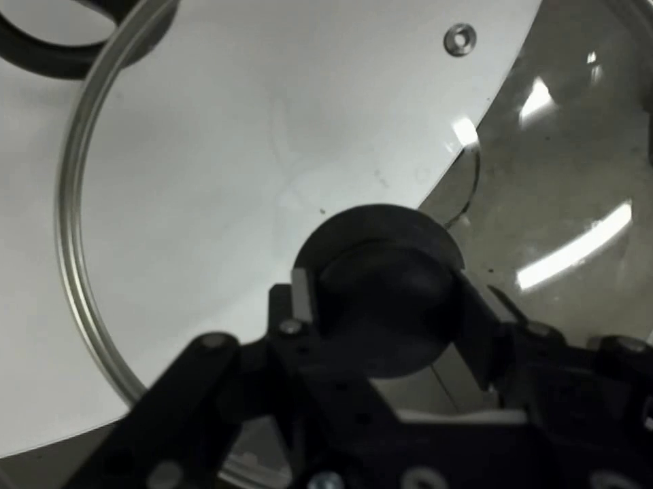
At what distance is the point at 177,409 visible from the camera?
3.69 inches

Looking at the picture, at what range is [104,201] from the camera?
0.290m

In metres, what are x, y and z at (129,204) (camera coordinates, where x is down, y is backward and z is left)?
(-0.025, -0.295, 0.120)

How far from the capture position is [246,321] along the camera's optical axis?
334 mm

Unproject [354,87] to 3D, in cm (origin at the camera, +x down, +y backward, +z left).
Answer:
(-10.2, -32.7, -1.7)

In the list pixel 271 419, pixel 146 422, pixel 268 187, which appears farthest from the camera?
pixel 268 187

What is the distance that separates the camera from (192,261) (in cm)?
31.4

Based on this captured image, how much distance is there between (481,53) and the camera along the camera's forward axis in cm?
34.9

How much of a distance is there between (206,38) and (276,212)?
11.4 cm

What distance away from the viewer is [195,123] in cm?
29.9

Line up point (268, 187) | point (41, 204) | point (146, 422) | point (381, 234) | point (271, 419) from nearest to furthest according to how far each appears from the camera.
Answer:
point (146, 422) < point (271, 419) < point (381, 234) < point (41, 204) < point (268, 187)

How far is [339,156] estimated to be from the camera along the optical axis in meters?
0.332

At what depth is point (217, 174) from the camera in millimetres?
309

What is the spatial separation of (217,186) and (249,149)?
31mm

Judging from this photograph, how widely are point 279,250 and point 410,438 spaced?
25.2 centimetres

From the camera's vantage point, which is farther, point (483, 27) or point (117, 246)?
point (483, 27)

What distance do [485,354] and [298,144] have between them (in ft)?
0.696

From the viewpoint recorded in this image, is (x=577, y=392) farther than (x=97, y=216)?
No

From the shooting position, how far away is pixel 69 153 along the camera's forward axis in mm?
192

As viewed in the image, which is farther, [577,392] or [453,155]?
[453,155]

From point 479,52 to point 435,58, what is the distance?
3.3 centimetres

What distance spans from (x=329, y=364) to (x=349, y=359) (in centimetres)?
4.9

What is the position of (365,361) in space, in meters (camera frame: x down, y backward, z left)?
(0.036, -0.153, -0.012)
